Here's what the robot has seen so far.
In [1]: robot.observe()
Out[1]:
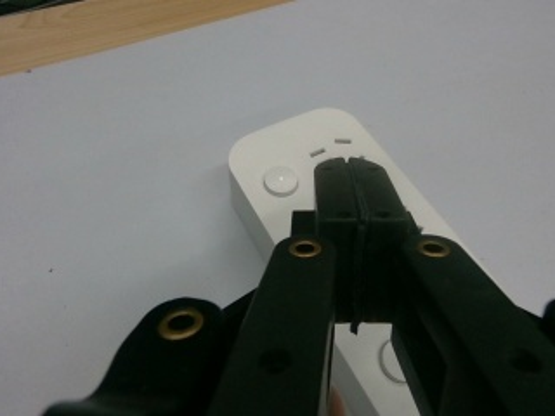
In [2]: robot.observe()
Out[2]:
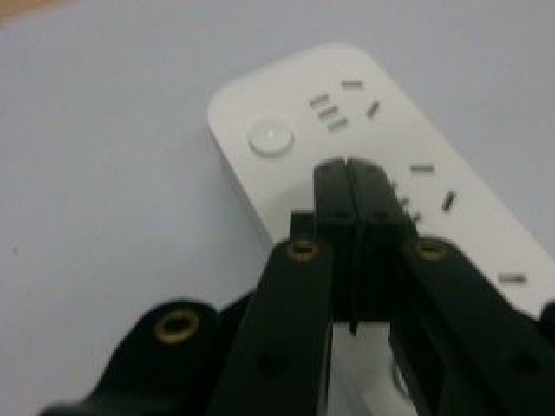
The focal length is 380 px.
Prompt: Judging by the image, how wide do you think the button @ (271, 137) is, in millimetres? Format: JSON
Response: {"answer_mm": 15}

